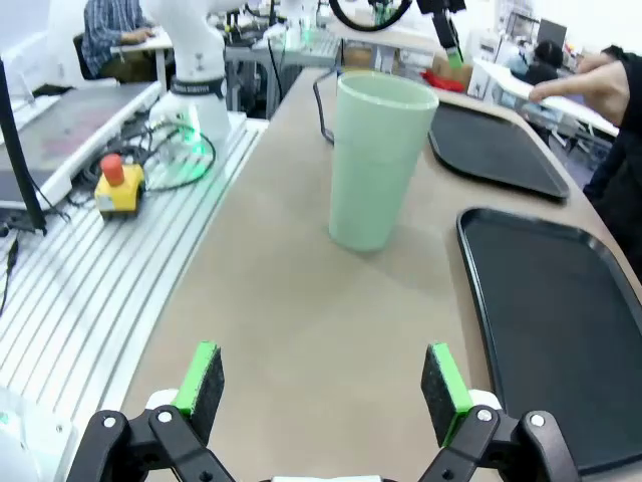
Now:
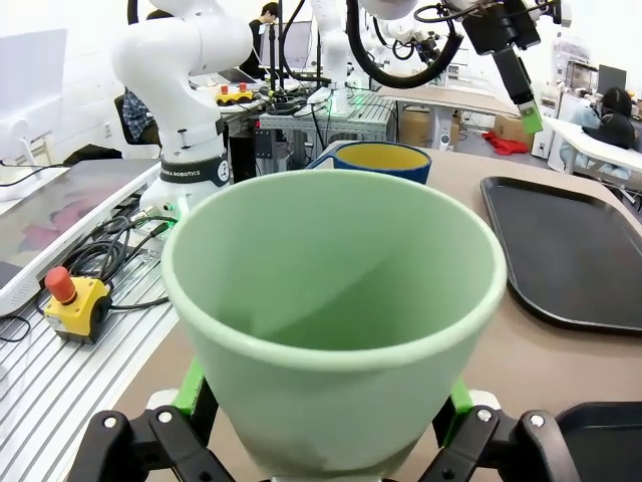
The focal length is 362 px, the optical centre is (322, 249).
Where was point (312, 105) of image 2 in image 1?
[268, 40]
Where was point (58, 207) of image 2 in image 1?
[67, 125]
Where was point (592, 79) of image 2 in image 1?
[533, 30]
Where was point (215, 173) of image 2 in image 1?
[219, 88]
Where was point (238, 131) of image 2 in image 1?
hidden
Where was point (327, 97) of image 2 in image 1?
[282, 33]
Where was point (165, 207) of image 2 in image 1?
[177, 116]
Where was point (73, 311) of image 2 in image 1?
[125, 190]
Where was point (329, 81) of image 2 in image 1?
[285, 19]
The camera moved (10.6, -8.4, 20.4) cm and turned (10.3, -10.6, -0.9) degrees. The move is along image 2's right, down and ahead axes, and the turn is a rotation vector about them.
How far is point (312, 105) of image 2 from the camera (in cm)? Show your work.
Same point in image 1: (268, 40)
Lens distortion: too large to triangulate
Depth ≈ 152.7 cm
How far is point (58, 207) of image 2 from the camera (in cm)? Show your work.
Same point in image 1: (67, 125)
Lens distortion: too large to triangulate
Depth ≈ 66.1 cm
